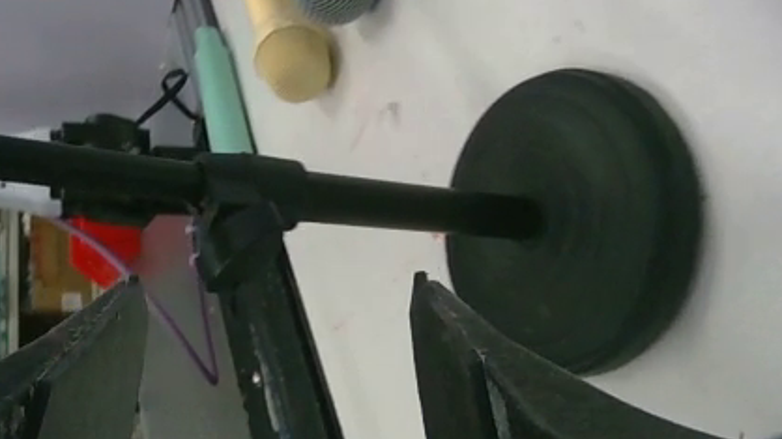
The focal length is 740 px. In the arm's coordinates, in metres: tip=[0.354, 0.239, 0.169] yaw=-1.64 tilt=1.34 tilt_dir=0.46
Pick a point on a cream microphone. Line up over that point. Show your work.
Cream microphone: at (294, 66)
Spot straight below the gripper: (767, 286)
Offset right in the image ≈ -0.266 m
Offset up in the image ≈ 0.141 m
Image right, in the arm's axes = (cos(yaw), sin(yaw)) = (cos(-1.64), sin(-1.64)) = (-0.069, -0.998)
Image up, in the arm's axes = (-sin(yaw), cos(yaw)) = (0.998, -0.069)
Move = offset right * image right + offset up * image up = -0.266 * (-0.069, -0.998) + 0.141 * (0.998, -0.069) = (0.159, 0.256) m
Target = tip + move = (0.354, 0.239) + (0.159, 0.256) = (0.513, 0.495) m
Distance to move = sqrt(0.159^2 + 0.256^2) = 0.301 m
Lined up before the move (within 0.02 m)? 0.301 >= 0.02, so no
